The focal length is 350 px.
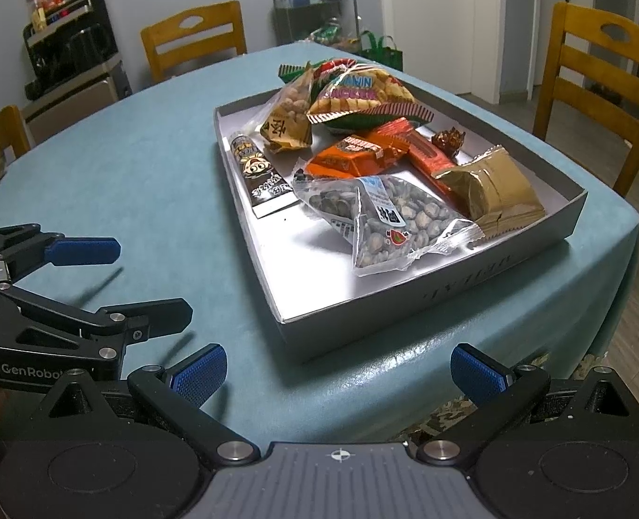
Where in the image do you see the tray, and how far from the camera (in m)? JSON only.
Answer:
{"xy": [427, 294], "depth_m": 0.149}

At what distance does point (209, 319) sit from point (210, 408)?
0.169 feet

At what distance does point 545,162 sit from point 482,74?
2281mm

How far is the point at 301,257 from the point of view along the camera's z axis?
0.656ft

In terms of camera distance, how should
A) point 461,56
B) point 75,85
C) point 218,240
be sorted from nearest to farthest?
point 218,240
point 75,85
point 461,56

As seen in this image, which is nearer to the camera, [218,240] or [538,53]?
[218,240]

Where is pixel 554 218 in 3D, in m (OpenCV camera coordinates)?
(0.123, -0.022, 0.153)

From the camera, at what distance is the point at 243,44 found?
1.18 metres

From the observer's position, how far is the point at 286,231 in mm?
217

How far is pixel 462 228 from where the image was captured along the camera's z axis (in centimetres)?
16.9

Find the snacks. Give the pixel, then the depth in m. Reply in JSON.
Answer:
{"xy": [380, 205], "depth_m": 0.180}

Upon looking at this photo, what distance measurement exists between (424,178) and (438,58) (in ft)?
6.78

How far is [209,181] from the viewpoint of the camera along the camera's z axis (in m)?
0.28

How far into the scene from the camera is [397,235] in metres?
0.17

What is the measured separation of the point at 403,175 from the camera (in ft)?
0.77

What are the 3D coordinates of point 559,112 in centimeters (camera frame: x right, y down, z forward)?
(167.9, -106.7, 189.0)

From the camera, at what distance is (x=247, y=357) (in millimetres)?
158

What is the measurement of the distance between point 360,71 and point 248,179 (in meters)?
0.12

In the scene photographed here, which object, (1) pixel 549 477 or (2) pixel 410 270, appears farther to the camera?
(2) pixel 410 270
